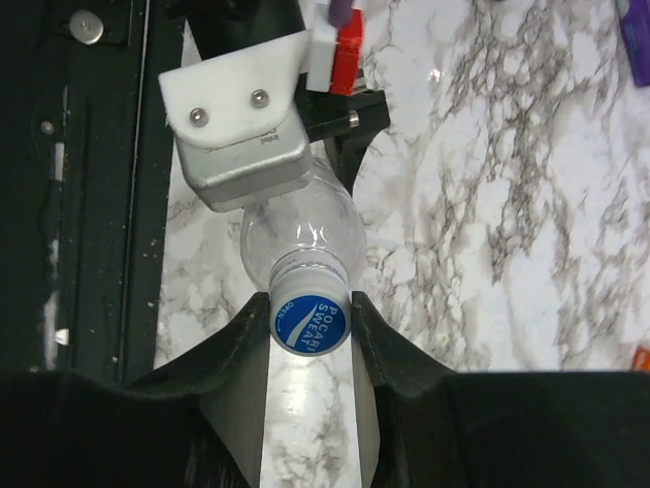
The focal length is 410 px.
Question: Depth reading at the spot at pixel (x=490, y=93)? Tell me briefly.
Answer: The spot at pixel (x=490, y=93) sits about 462 mm away.

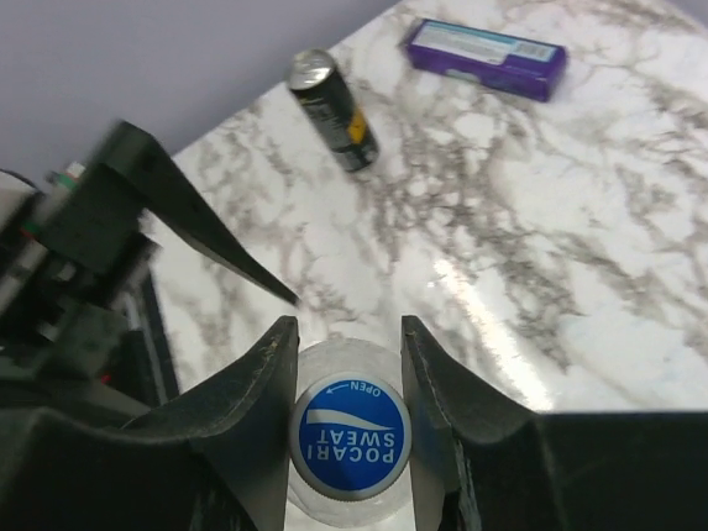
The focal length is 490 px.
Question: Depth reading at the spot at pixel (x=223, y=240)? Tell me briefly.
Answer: The spot at pixel (x=223, y=240) sits about 239 mm away.

